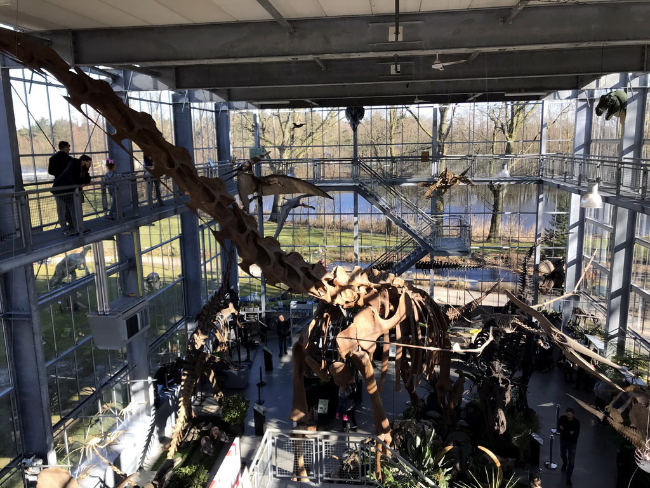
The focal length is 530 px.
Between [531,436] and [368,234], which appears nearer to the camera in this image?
[531,436]

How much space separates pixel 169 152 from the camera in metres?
5.93

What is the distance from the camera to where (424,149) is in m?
24.4

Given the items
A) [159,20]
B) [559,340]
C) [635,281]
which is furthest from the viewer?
[635,281]

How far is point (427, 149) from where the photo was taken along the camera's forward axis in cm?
2422

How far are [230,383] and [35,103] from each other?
338 inches

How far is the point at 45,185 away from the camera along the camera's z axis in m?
10.2

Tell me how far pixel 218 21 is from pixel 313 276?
4.21m

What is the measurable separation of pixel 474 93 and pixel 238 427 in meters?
10.7

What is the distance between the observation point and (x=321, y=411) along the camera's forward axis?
12.4 meters

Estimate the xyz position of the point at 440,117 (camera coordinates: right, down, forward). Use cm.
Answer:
(535, -588, 2477)

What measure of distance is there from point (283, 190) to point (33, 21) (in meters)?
4.46

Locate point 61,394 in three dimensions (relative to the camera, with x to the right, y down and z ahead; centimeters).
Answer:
(-513, 292, 1038)

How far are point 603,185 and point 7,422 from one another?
50.0ft

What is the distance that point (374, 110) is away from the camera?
24.7 meters

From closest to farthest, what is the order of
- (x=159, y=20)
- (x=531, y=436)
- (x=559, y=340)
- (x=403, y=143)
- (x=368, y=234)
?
(x=559, y=340) < (x=159, y=20) < (x=531, y=436) < (x=403, y=143) < (x=368, y=234)

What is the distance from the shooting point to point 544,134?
20.8 meters

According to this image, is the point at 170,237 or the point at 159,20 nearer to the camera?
the point at 159,20

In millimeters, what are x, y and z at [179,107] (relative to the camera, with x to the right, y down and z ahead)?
(-4519, -4242, 16625)

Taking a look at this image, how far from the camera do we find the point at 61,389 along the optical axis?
1039 centimetres

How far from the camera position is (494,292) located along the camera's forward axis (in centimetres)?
2325

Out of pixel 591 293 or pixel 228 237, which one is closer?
pixel 228 237

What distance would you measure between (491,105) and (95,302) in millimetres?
18965
